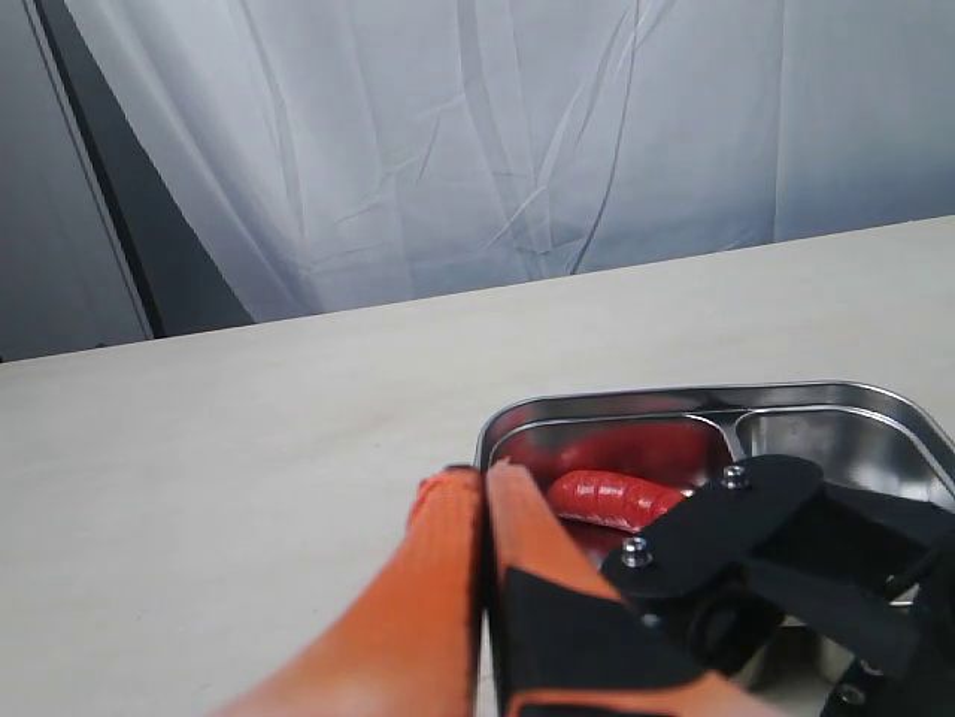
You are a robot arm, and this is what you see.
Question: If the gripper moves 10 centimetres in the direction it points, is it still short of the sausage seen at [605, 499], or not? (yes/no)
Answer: yes

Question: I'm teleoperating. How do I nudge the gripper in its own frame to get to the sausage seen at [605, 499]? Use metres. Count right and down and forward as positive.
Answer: +0.068, +0.153, +0.235

